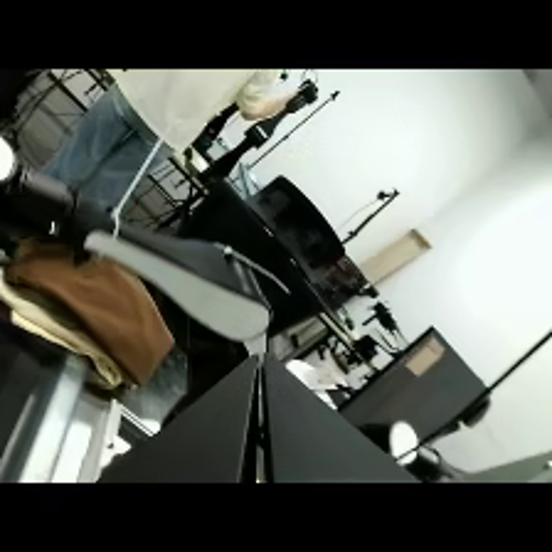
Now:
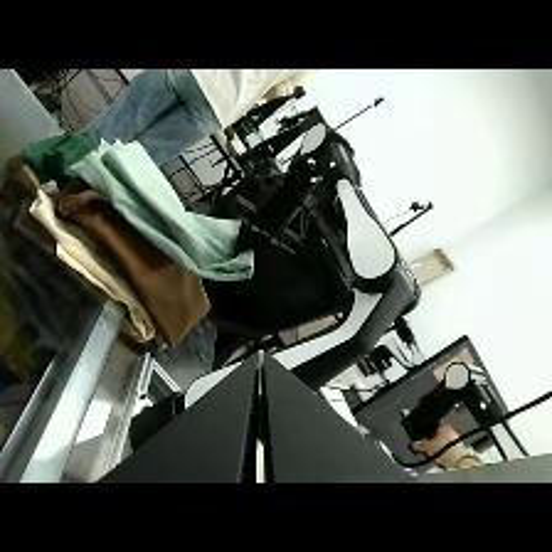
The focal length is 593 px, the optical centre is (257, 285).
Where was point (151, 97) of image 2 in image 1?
[102, 131]
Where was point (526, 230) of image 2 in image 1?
[495, 201]
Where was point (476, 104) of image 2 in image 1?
[430, 85]
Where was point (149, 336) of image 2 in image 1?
[116, 381]
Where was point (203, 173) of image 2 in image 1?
[171, 190]
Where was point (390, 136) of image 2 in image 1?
[350, 127]
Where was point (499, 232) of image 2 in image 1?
[469, 207]
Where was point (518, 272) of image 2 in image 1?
[492, 244]
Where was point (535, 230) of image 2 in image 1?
[504, 200]
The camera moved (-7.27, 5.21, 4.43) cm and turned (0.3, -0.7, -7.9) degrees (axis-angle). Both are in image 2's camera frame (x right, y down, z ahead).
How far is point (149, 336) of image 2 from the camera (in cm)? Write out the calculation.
In image 1: (116, 381)
Lens distortion: small
With the camera's turn undone = (116, 381) rotated by (-0.3, 0.7, 7.9) degrees = (111, 364)
Parallax in x = 111 - 149 = -38 px
Pixels from centre = 111 - 257 = -146 px
Depth = (focal length * move right - pixels from centre * move ahead) / parallax = (593 * (-7.27) - (-146) * 4.43) / (-38) = (-4311.11 - (-646.78)) / (-38) = -3664.33 / (-38) = 96.4 cm
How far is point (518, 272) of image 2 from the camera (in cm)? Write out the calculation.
In image 1: (492, 244)
Lens distortion: small
With the camera's turn undone = (492, 244) rotated by (-0.3, 0.7, 7.9) degrees = (504, 280)
Parallax in x = 504 - 518 = -14 px
Pixels from centre = 504 - 257 = 247 px
Depth = (focal length * move right - pixels from centre * move ahead) / parallax = (593 * (-7.27) - 247 * 4.43) / (-14) = (-4311.11 - 1094.21) / (-14) = -5405.32 / (-14) = 386.1 cm
